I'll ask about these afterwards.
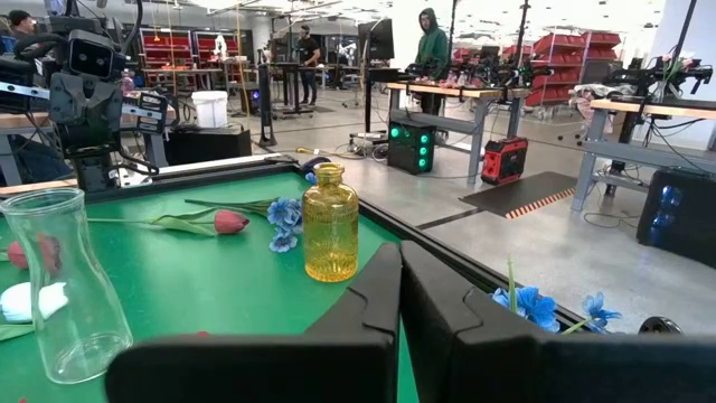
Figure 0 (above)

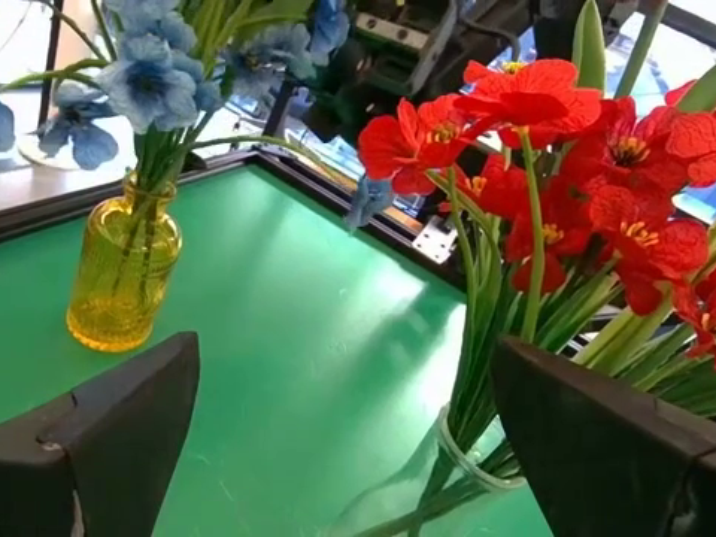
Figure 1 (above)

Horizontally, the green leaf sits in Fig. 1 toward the right.
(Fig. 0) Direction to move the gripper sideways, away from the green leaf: right.
